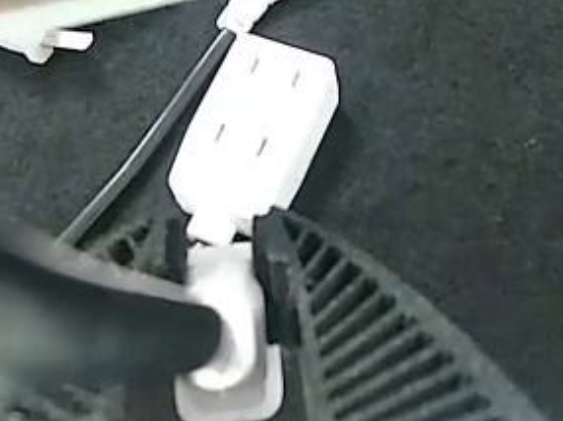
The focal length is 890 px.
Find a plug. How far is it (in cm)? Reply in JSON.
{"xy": [266, 109], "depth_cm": 23.0}
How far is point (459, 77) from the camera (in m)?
0.252
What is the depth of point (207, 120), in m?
0.229
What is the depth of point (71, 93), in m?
0.260
